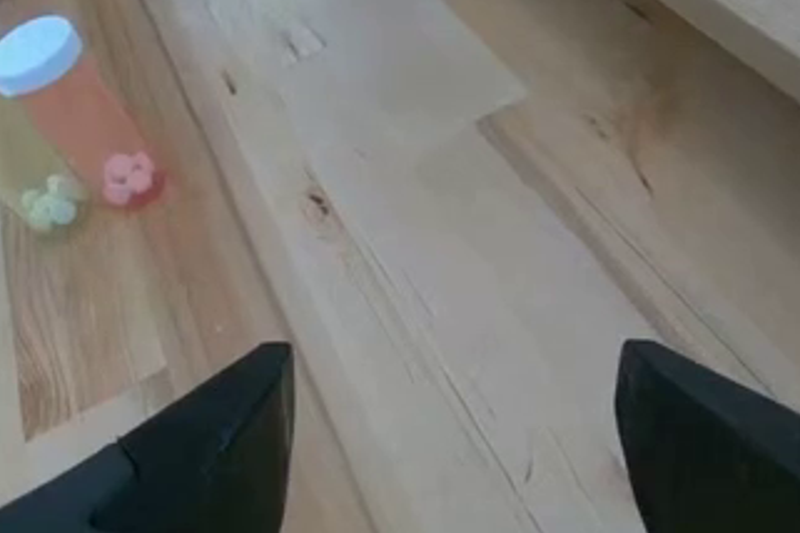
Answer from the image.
| the pink medicine bottle at (41, 63) physical width | 23 millimetres |
| physical length of the pink medicine bottle at (41, 63) | 64 millimetres |
